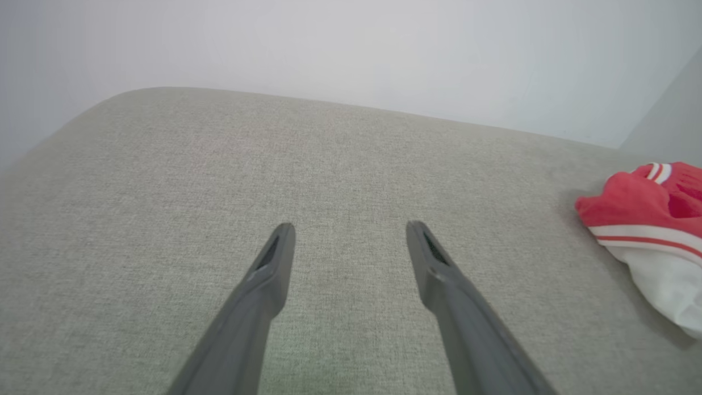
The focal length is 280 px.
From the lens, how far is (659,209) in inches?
7.89

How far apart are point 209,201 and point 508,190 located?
0.275 meters

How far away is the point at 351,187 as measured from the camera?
0.823 ft

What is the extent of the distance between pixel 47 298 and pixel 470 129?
0.437 metres

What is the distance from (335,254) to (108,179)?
205mm

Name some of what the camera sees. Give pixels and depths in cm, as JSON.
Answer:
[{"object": "pale wall", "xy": [354, 42], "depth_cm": 48.1}, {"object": "garment", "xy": [655, 218], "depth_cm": 19.9}]

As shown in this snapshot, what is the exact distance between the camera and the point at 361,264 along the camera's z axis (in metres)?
0.195

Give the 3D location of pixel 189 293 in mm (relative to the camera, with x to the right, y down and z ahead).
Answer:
(-98, 58, 170)

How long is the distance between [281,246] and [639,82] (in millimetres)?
823

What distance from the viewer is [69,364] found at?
13.9cm

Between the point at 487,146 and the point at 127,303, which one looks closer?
the point at 127,303

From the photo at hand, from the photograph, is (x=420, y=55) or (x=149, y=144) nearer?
(x=149, y=144)

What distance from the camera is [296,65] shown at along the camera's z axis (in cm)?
50.2

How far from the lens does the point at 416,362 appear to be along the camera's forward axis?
0.160 m

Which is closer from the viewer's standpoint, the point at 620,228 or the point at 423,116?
the point at 620,228

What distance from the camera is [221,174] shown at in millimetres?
247

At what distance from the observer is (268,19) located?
45.3 cm

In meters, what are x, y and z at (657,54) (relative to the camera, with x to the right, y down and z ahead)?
(0.618, -0.288, 0.515)
